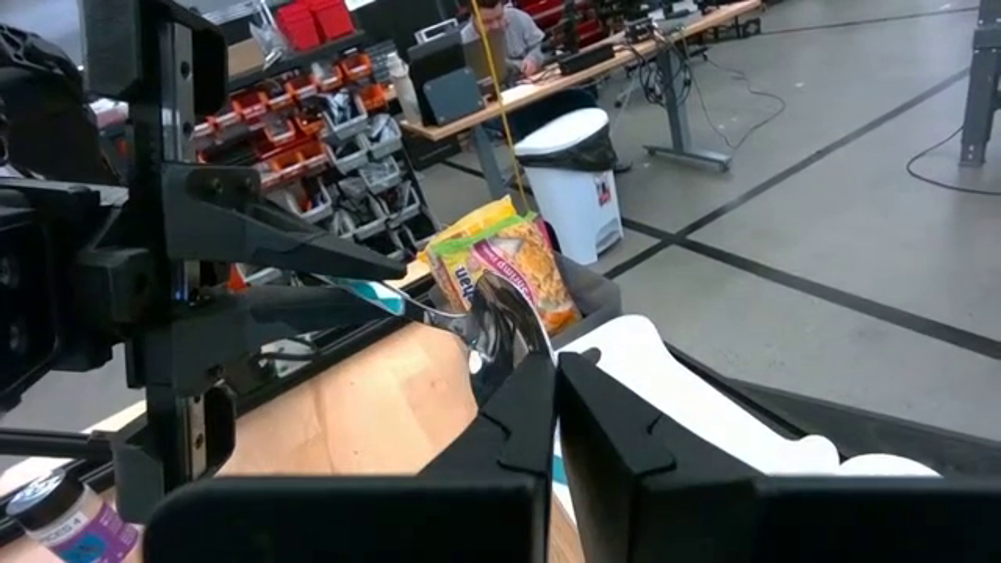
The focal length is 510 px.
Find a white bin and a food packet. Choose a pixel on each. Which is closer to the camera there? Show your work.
White bin: at (565, 150), depth ~ 204.3 cm
Food packet: at (509, 251), depth ~ 53.0 cm
Comparison: 53.0 < 204.3
Closer to the camera: food packet
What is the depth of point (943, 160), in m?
2.151
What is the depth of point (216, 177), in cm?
17.4
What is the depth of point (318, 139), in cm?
206.3
